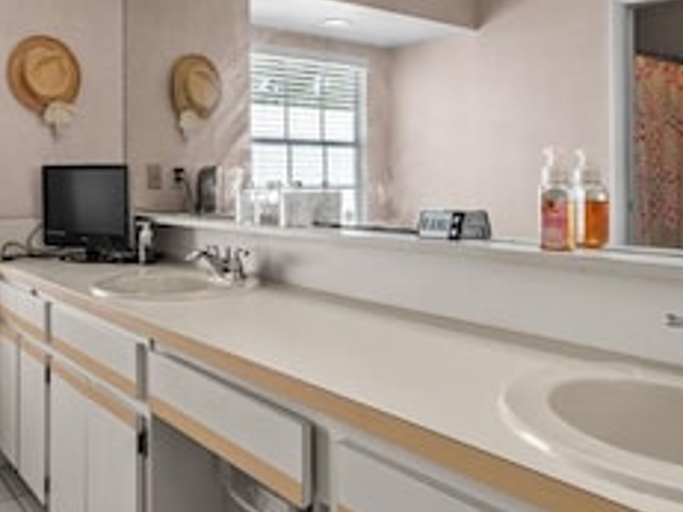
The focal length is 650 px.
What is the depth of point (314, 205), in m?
1.993
